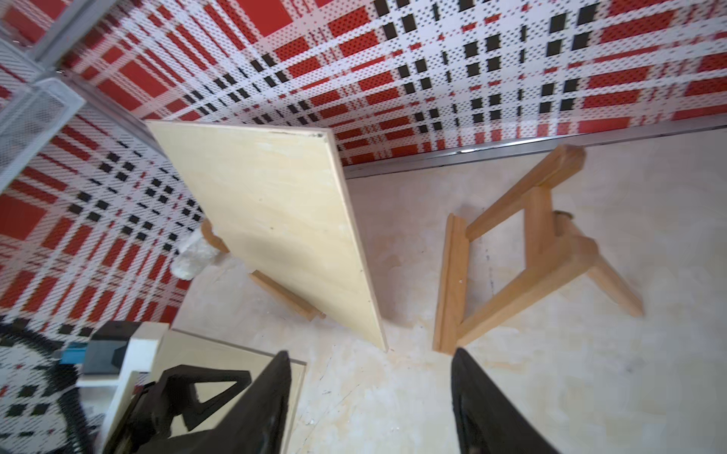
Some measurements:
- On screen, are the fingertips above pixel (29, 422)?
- Yes.
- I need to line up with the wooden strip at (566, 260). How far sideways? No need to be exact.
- Right by 12 cm.
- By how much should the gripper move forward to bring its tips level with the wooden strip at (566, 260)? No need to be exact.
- 7 cm.
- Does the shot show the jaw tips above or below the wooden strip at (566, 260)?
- Below.
